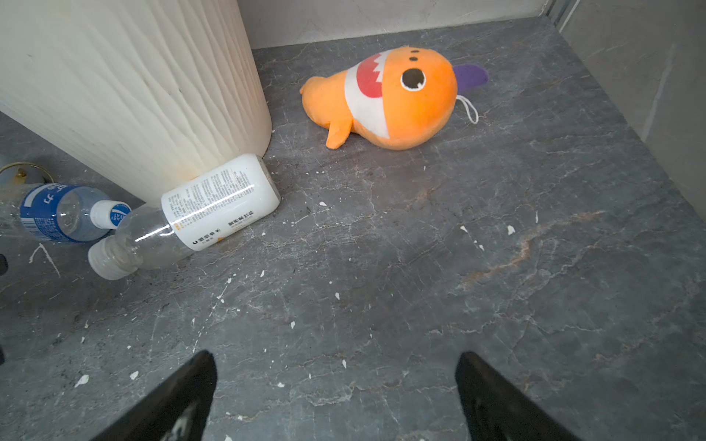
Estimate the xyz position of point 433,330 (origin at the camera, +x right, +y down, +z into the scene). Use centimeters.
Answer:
(8.9, 9.5, 22.7)

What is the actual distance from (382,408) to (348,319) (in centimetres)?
7.2

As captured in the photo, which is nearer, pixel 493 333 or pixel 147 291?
pixel 493 333

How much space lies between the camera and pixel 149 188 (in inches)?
10.93

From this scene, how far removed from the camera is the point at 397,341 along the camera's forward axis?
226mm

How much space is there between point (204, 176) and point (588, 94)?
0.501 metres

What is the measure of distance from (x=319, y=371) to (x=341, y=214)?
152 mm

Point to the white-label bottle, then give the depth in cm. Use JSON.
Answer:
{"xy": [213, 208], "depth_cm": 24.3}

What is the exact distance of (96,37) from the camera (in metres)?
0.160

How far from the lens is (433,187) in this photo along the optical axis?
0.296 m

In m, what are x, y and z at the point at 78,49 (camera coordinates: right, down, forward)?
(-0.166, -0.104, 0.159)

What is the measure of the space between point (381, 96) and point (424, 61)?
0.051 m

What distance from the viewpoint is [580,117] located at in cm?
32.2

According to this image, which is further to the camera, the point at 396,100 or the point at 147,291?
the point at 147,291

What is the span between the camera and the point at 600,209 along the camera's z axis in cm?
26.3

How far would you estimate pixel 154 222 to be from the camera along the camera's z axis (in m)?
0.237

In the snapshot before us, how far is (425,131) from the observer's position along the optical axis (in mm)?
260

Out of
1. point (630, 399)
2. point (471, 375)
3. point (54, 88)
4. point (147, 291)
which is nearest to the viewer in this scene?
point (471, 375)
